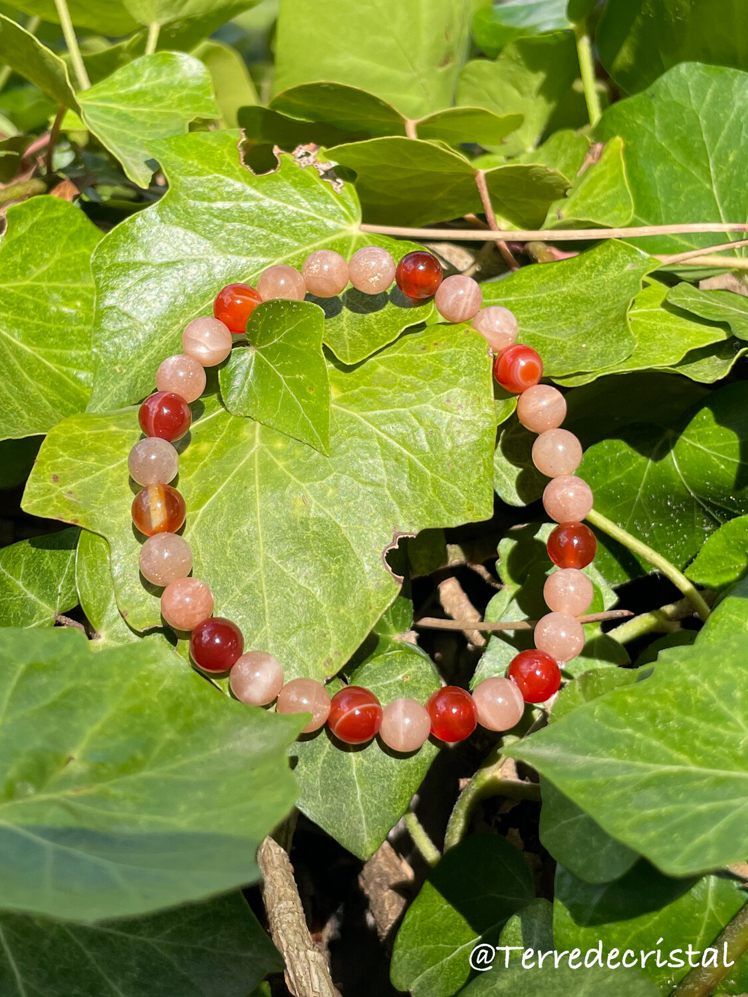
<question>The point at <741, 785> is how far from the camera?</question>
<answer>119 millimetres</answer>
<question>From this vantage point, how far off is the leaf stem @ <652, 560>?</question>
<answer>151 millimetres</answer>
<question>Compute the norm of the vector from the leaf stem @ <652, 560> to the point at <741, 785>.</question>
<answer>38 millimetres</answer>
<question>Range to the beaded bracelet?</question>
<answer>138 millimetres</answer>
